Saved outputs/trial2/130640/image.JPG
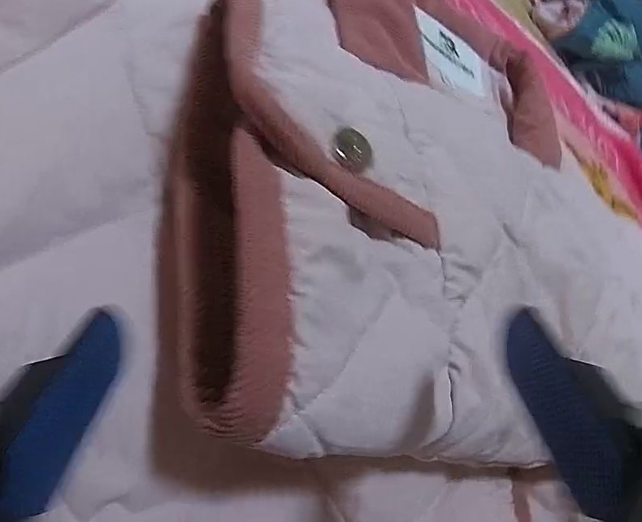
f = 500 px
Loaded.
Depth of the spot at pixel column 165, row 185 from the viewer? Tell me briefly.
It's roughly 148 millimetres from the lens.

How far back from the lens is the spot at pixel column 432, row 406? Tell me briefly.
140 millimetres from the camera.

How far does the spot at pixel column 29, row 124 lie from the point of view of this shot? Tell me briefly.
The depth is 119 millimetres.

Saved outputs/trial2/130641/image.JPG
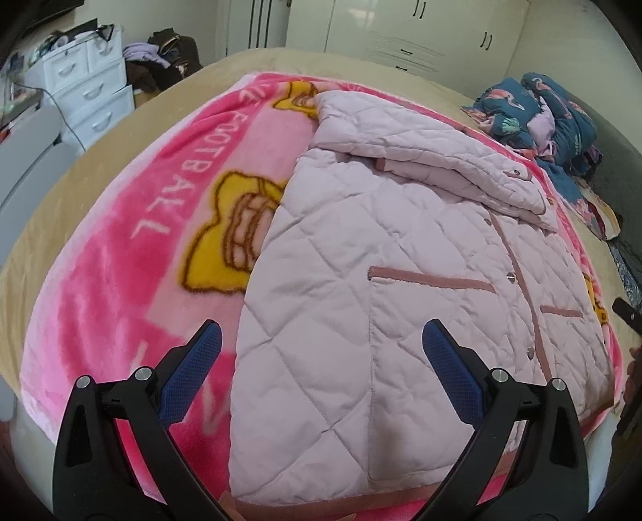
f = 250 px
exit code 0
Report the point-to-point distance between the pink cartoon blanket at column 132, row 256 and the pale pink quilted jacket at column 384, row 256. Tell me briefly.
approx 240 millimetres

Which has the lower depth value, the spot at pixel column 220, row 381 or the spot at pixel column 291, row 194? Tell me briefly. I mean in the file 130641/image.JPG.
That would be the spot at pixel column 220, row 381.

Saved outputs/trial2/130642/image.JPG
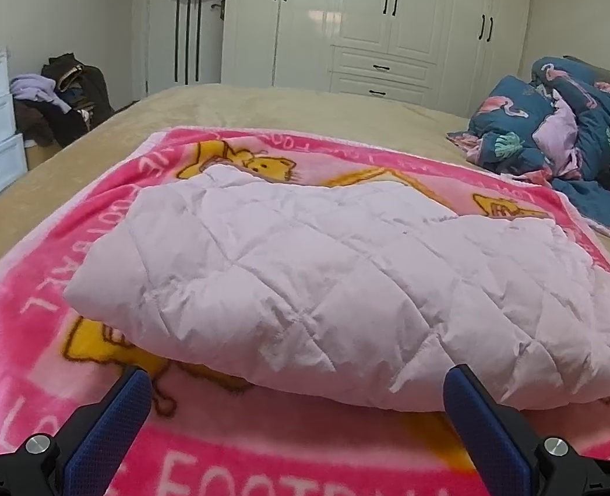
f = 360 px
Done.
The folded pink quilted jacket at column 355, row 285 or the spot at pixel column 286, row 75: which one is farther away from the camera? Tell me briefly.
The spot at pixel column 286, row 75 is further.

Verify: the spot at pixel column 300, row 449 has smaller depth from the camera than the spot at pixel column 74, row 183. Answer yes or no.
yes

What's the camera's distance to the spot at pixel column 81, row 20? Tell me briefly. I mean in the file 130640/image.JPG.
Maybe 138 millimetres.

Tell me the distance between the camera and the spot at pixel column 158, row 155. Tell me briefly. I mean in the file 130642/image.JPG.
It's roughly 620 millimetres from the lens.

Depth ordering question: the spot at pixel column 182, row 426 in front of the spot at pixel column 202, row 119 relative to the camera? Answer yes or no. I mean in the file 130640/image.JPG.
yes

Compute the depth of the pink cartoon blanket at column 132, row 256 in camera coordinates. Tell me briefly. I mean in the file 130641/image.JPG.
I'd estimate 190 millimetres.

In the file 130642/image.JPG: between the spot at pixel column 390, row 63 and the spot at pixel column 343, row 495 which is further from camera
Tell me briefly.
The spot at pixel column 390, row 63, by depth.

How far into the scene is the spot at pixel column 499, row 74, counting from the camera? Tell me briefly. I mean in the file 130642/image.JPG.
Roughly 2431 millimetres.

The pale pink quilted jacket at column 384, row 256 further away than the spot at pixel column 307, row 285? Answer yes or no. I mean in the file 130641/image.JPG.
yes

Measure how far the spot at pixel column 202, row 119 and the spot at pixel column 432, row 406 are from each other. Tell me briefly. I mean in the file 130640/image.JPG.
My estimate is 116 millimetres.

